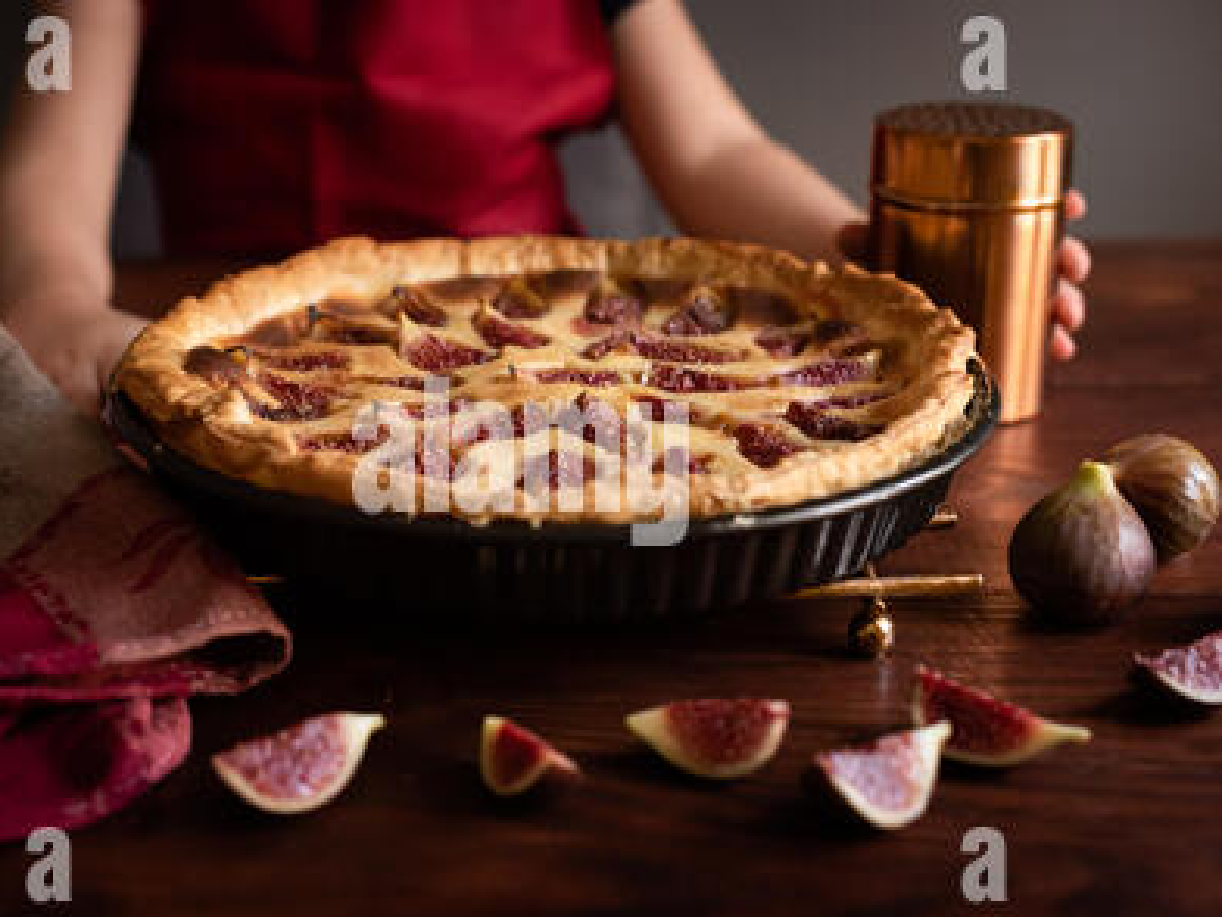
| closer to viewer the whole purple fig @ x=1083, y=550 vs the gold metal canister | whole purple fig |
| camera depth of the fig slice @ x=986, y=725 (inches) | 23.1 |
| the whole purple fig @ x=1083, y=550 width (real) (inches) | 1.6 |
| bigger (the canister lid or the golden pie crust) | golden pie crust |
